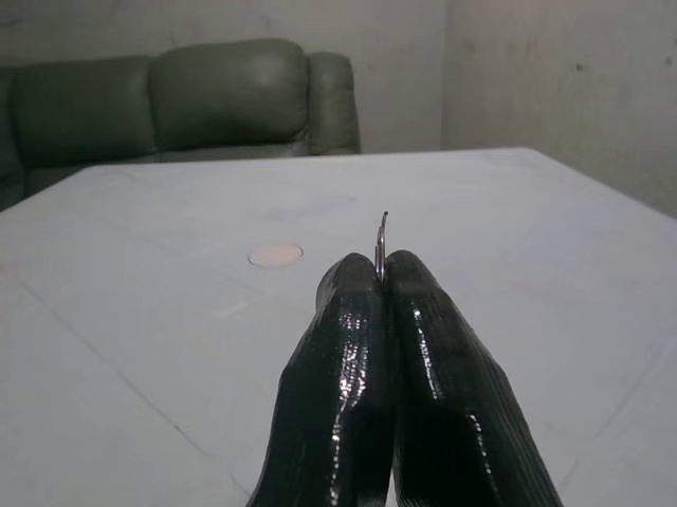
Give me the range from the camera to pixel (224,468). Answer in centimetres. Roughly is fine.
Roughly 20 cm from the viewpoint.

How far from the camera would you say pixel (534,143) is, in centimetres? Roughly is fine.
89 cm, roughly.

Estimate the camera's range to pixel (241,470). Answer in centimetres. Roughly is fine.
Approximately 19 cm.

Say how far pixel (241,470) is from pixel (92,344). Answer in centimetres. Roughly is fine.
approx 15 cm

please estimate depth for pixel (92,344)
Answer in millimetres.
Roughly 286 mm from the viewpoint.

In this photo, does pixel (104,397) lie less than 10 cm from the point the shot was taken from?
No.

